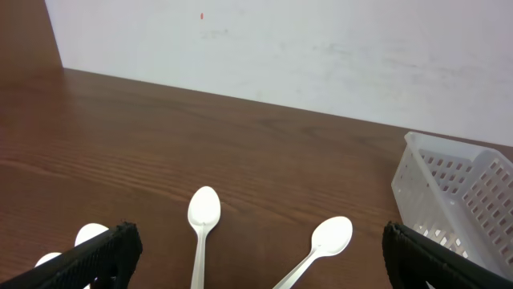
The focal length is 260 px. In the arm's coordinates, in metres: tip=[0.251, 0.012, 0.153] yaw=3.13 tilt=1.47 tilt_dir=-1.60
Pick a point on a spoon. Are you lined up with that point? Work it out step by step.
Spoon: pixel (203, 213)
Spot straight below the gripper: below the picture
Offset right in the picture ≈ -0.041 m
Offset up in the picture ≈ 0.152 m
Picture right, in the arm's axes = (cos(yaw), sin(yaw)) = (cos(3.13), sin(3.13)) = (-1.000, 0.012)
Picture up, in the arm's axes = (-sin(yaw), cos(yaw)) = (-0.012, -1.000)
Move = offset right × picture right + offset up × picture up = -0.041 × (-1.000, 0.012) + 0.152 × (-0.012, -1.000) = (0.039, -0.152) m
Target = tip + move = (0.251, 0.012) + (0.039, -0.152) = (0.290, -0.140) m
Distance to move = √(0.039² + (-0.152)²) = 0.157 m
Lined up (within 0.02 m)? 0.157 ≥ 0.02, so no
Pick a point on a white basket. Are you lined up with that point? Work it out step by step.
White basket: pixel (453, 179)
Spot straight below the gripper: below the picture
Offset right in the picture ≈ 0.311 m
Offset up in the picture ≈ 0.237 m
Picture right, in the arm's axes = (cos(yaw), sin(yaw)) = (cos(3.13), sin(3.13)) = (-1.000, 0.012)
Picture up, in the arm's axes = (-sin(yaw), cos(yaw)) = (-0.012, -1.000)
Move = offset right × picture right + offset up × picture up = 0.311 × (-1.000, 0.012) + 0.237 × (-0.012, -1.000) = (-0.314, -0.233) m
Target = tip + move = (0.251, 0.012) + (-0.314, -0.233) = (-0.063, -0.221) m
Distance to move = √((-0.314)² + (-0.233)²) = 0.391 m
Lined up (within 0.02 m)? 0.391 ≥ 0.02, so no
